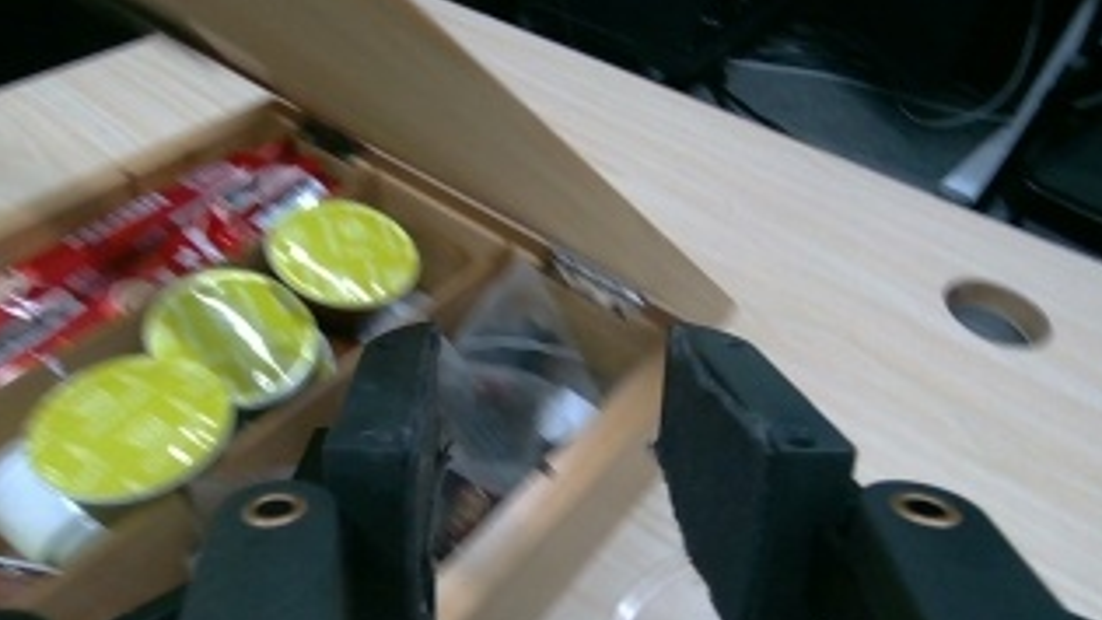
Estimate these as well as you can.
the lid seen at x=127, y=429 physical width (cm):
5.3
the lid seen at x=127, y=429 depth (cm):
20.4
